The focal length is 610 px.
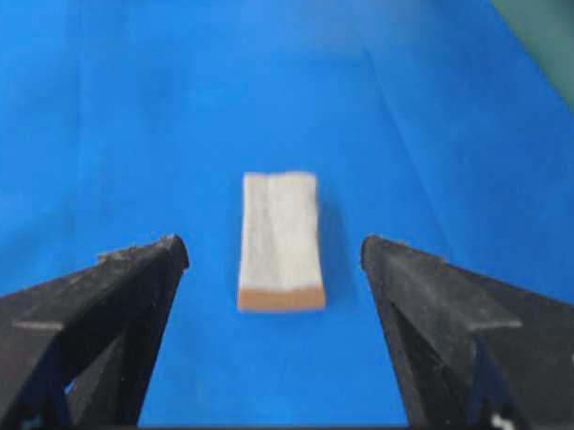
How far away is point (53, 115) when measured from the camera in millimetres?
561

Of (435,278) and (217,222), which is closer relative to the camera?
(435,278)

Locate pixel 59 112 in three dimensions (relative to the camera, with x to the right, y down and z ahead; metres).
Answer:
(-0.212, -0.096, 0.564)

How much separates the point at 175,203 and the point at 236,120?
4.46 inches

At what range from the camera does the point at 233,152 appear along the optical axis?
526 millimetres

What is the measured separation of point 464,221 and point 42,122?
0.381 metres

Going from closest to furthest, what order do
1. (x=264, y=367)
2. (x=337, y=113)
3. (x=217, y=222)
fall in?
(x=264, y=367) → (x=217, y=222) → (x=337, y=113)

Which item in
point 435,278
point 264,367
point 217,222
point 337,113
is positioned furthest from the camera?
point 337,113

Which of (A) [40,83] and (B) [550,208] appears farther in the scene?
(A) [40,83]

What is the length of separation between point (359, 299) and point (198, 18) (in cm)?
40.4

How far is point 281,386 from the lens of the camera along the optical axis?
377 mm

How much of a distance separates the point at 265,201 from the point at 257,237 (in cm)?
3.7

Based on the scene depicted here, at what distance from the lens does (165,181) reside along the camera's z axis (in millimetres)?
502

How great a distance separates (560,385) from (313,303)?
34.2 centimetres

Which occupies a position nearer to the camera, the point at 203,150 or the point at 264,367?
the point at 264,367

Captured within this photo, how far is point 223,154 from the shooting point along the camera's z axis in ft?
1.721

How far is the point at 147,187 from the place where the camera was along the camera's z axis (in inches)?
19.61

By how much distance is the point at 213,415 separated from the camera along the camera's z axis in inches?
14.32

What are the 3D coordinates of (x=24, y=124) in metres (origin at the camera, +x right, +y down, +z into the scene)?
(-0.240, -0.083, 0.553)

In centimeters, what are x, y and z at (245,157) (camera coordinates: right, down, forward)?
(-3.6, -5.0, 52.2)

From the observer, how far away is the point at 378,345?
0.396 metres

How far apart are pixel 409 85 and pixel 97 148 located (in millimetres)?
298

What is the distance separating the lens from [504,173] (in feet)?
1.662
